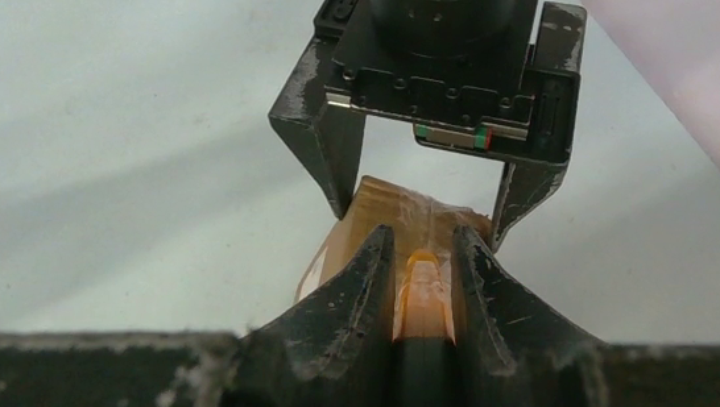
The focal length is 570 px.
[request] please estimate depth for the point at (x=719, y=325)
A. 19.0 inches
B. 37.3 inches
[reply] A
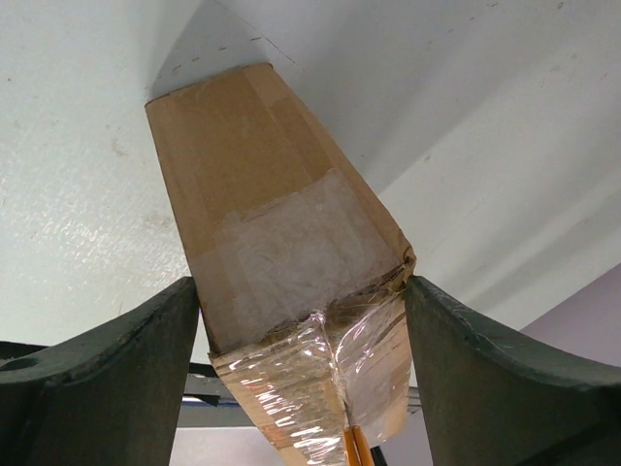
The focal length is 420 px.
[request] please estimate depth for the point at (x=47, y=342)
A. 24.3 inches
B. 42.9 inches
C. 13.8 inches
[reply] C
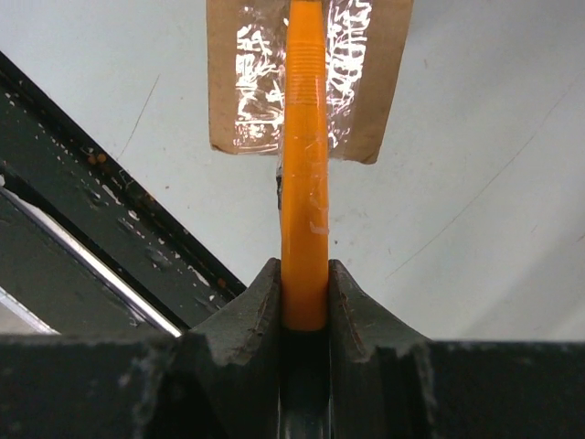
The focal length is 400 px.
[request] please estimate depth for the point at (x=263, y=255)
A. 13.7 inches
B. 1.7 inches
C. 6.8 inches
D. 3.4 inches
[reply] A
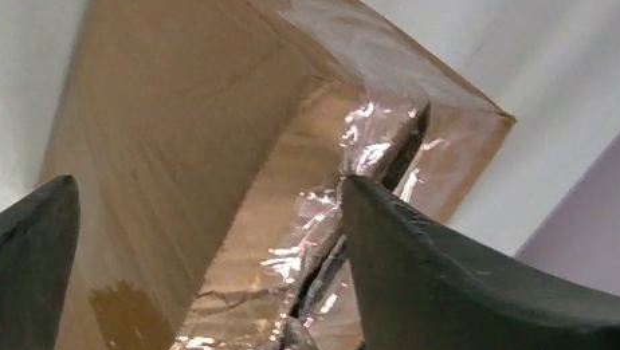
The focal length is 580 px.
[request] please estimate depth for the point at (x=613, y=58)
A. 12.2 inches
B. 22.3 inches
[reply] B
